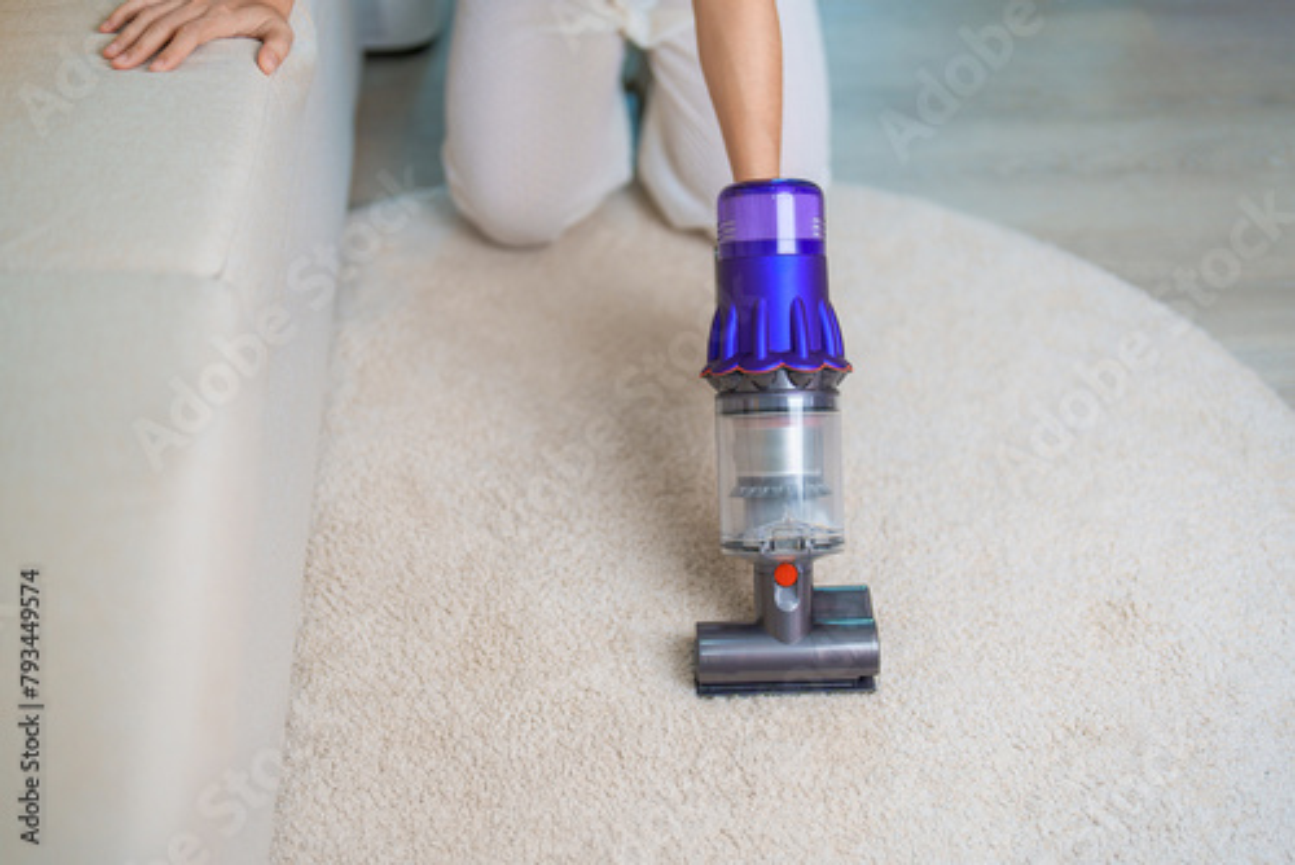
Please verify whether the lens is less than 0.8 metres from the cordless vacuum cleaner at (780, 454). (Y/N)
N
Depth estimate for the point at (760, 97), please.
About 153.2 centimetres.
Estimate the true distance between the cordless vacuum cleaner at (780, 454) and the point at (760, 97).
About 29.9 centimetres.
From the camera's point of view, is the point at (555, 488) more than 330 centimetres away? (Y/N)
N
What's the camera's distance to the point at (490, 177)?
189.6 centimetres or so.
